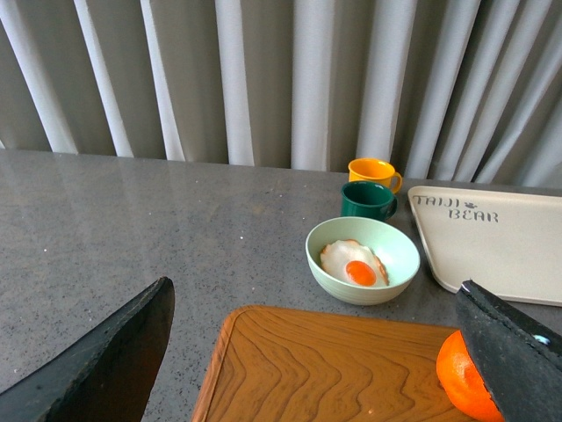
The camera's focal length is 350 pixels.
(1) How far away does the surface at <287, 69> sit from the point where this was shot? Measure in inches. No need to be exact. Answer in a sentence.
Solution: The camera sees the surface at <287, 69> at a depth of 25 inches.
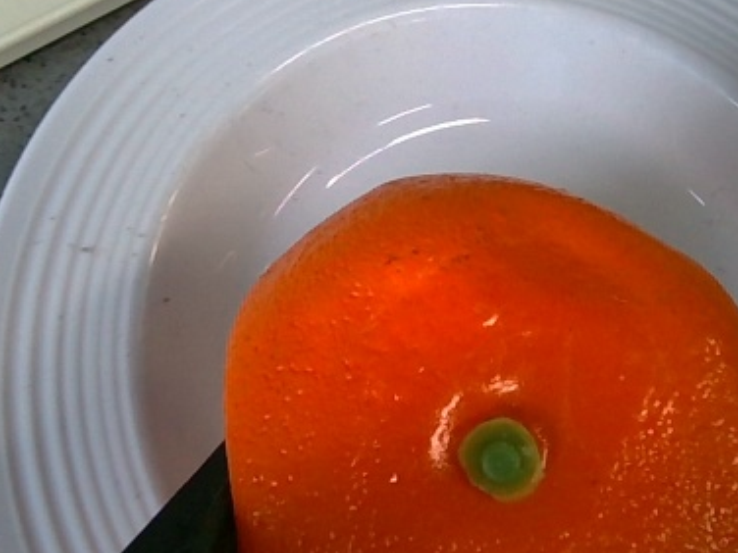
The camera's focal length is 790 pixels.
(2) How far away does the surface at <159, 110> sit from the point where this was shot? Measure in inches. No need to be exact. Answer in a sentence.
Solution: The camera sees the surface at <159, 110> at a depth of 7 inches.
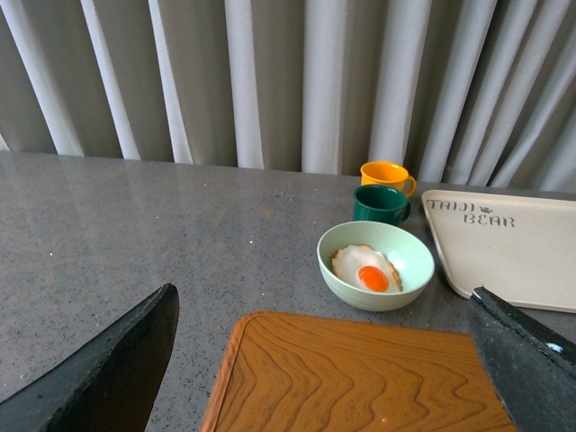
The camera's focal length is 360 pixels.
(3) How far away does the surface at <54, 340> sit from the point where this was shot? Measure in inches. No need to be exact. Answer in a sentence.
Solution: The camera sees the surface at <54, 340> at a depth of 14 inches.
